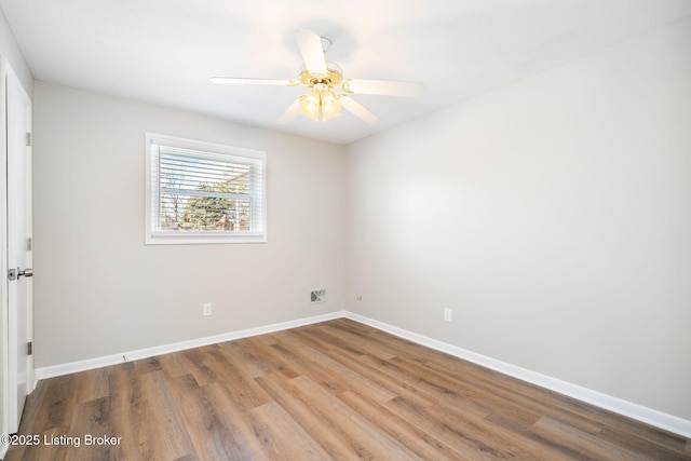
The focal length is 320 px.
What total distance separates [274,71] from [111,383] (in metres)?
2.65

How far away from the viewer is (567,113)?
2.27m

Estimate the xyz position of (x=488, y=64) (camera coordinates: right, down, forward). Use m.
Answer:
(1.03, -1.19, 2.30)

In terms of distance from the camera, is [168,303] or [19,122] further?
[168,303]

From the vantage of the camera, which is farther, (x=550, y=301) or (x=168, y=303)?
(x=168, y=303)

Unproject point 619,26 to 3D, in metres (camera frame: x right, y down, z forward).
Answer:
(1.60, -1.19, 1.88)

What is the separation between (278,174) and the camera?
3.79 meters

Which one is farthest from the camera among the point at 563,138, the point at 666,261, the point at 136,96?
the point at 136,96

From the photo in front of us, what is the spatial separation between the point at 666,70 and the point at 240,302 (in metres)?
3.84

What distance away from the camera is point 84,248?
2678 millimetres

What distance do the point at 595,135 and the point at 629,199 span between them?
473 millimetres

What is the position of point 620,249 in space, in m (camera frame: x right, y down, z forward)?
(1.74, 0.12, 2.04)

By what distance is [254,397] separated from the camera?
7.33 feet

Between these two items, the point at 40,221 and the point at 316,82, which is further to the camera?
the point at 40,221

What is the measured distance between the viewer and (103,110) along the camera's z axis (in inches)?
109

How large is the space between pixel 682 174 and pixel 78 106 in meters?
4.27

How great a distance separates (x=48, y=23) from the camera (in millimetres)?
1858

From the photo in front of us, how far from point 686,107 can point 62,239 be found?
14.2 feet

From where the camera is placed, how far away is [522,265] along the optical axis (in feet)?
8.27

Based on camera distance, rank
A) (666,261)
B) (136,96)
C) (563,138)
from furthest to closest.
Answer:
(136,96) → (563,138) → (666,261)

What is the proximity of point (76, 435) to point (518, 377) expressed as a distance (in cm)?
296

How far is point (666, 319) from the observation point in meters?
1.88

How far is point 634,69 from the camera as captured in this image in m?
1.99
